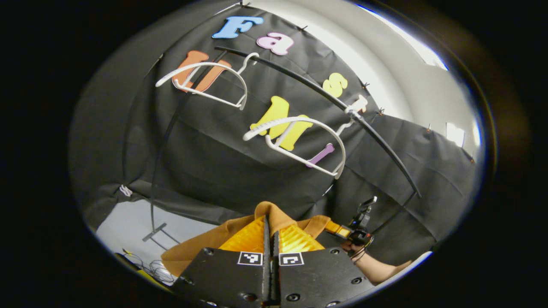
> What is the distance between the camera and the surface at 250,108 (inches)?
28.1
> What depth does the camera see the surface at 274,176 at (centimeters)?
97.9
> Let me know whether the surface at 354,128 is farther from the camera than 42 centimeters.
yes
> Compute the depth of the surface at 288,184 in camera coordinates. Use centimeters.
105.6
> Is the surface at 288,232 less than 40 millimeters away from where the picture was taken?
no
